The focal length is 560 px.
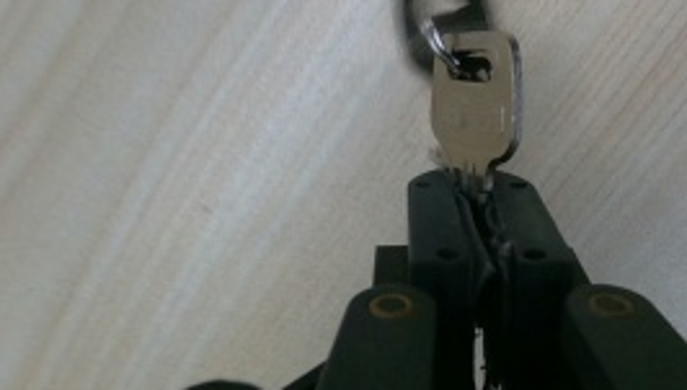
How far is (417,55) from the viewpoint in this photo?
0.12 metres

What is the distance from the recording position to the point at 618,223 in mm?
116

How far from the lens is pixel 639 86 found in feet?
0.36

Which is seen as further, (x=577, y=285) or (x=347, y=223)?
(x=347, y=223)

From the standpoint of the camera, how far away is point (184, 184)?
5.38 inches

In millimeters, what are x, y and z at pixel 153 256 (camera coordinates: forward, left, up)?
(141, 44, -15)

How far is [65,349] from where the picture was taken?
15.0cm

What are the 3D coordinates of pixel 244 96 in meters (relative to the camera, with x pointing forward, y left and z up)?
(0.131, 0.022, 0.022)

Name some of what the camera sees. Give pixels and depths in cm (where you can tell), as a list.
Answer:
- key (473, 109)
- dark tag (442, 11): 11.7 cm

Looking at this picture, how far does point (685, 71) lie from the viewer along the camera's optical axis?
109 mm

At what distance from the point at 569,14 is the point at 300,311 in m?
0.09

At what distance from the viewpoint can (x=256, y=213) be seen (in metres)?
0.13

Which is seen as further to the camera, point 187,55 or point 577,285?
point 187,55

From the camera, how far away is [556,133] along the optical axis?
4.59 inches

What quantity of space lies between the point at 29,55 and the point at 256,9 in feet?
0.18

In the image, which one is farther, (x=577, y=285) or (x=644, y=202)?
(x=644, y=202)

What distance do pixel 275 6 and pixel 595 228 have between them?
8.6cm

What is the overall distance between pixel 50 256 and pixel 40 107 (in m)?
0.04
